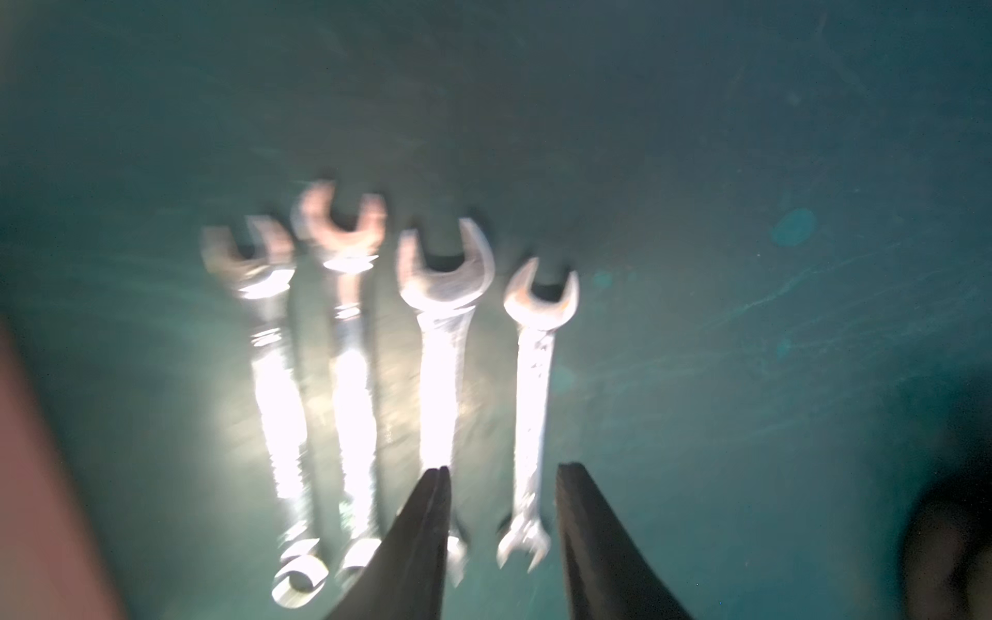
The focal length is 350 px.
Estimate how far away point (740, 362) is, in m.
0.164
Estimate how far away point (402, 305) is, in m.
0.140
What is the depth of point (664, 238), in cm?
14.4
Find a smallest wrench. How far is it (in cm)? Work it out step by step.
Position in the image: (533, 408)
Opposite edges: (511, 553), (541, 297)
Size in the image = sqrt((541 - 511)^2 + (553 - 297)^2) = 258 px
Physical size ≈ 12.7 cm
Depth = focal length * physical size / size in the image = 350 * 12.7 / 258 = 17.2 cm
